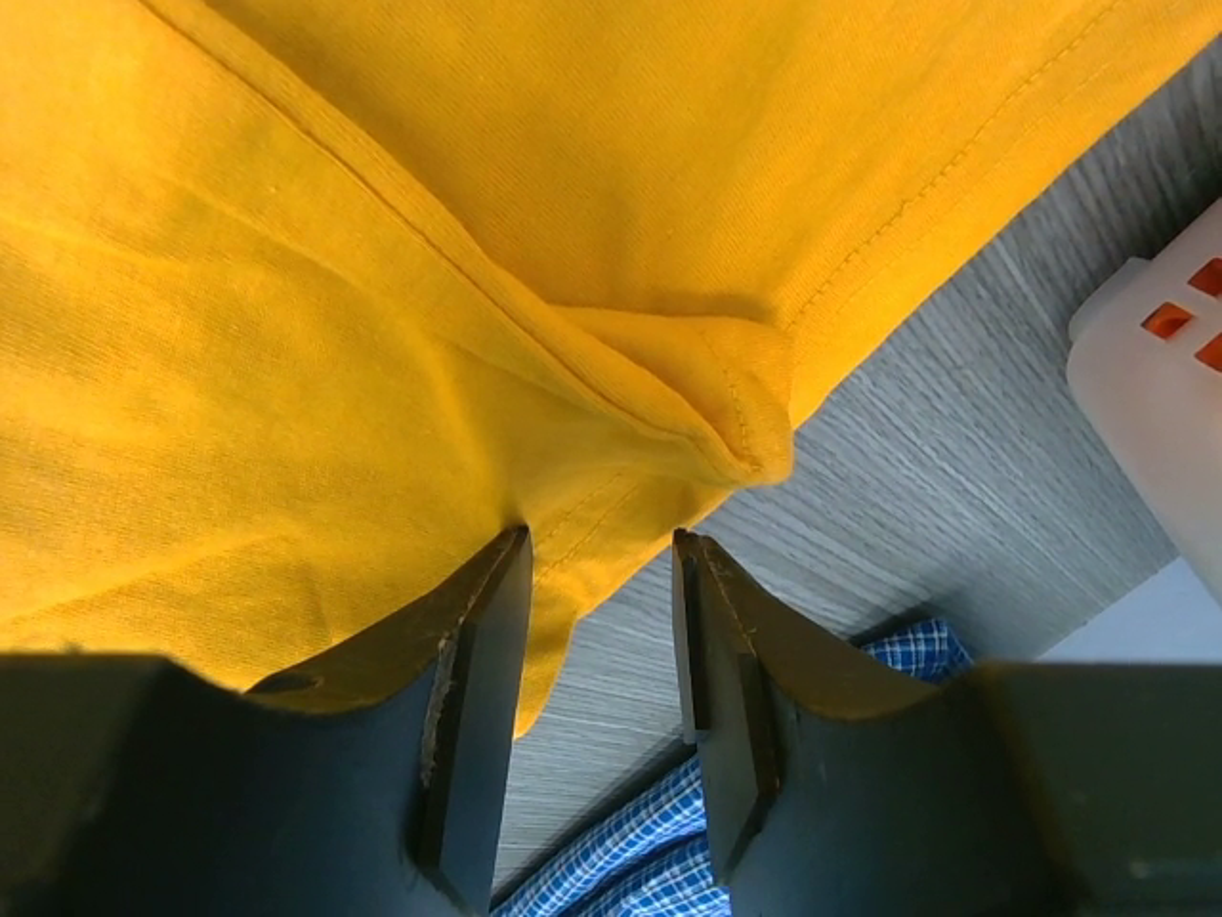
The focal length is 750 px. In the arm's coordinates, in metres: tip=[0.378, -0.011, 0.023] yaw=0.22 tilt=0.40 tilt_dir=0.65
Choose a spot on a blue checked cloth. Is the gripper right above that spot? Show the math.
Blue checked cloth: at (638, 864)
Spot straight below the gripper: (594, 536)
Offset right in the picture ≈ 0.010 m
Offset up in the picture ≈ -0.152 m
Picture right, in the arm's axes = (cos(yaw), sin(yaw)) = (cos(0.22), sin(0.22)) = (0.976, 0.218)
Picture up, in the arm's axes = (-sin(yaw), cos(yaw)) = (-0.218, 0.976)
Move = offset right × picture right + offset up × picture up = 0.010 × (0.976, 0.218) + (-0.152) × (-0.218, 0.976) = (0.043, -0.146) m
New position = tip + move = (0.378, -0.011) + (0.043, -0.146) = (0.421, -0.157) m
Length of the move = √(0.043² + (-0.146)²) = 0.152 m
Lined up (within 0.02 m)? 0.152 ≥ 0.02, so no
